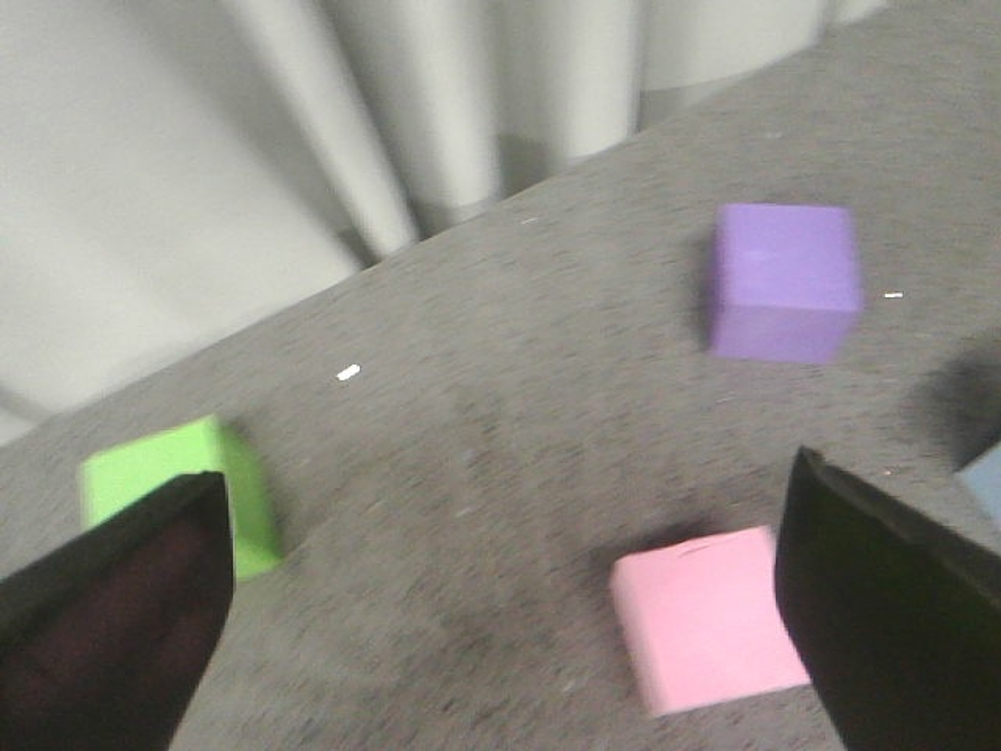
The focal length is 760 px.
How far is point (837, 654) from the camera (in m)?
0.084
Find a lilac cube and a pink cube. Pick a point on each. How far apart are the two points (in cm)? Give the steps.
Lilac cube: pixel (787, 304), depth: about 35.9 cm
Pink cube: pixel (707, 640), depth: about 29.5 cm
Offset in the image plane: about 14.2 cm
Depth offset = 35.9 - 29.5 = 6.4 cm
Straight-line distance = sqrt(offset in the image plane^2 + depth offset^2) = sqrt(14.2^2 + 6.4^2) = 15.6 cm
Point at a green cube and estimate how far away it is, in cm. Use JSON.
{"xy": [122, 473], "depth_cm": 34.6}
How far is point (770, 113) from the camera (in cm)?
49.0
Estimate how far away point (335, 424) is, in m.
0.415
